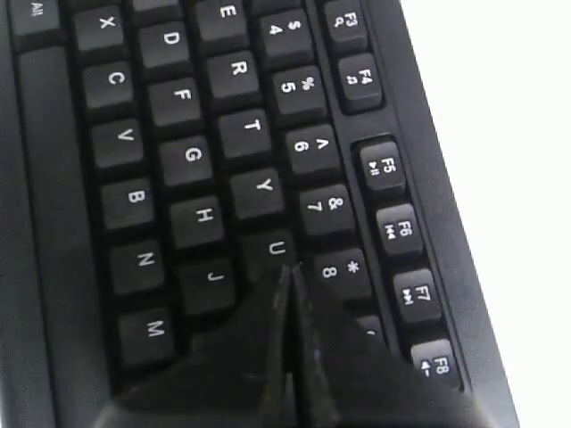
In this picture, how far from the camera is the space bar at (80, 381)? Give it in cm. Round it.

12 cm

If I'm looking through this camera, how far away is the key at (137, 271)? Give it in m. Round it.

0.13 m

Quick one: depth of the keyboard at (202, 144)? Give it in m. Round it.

0.13 m

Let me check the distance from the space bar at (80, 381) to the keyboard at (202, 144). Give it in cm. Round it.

7 cm

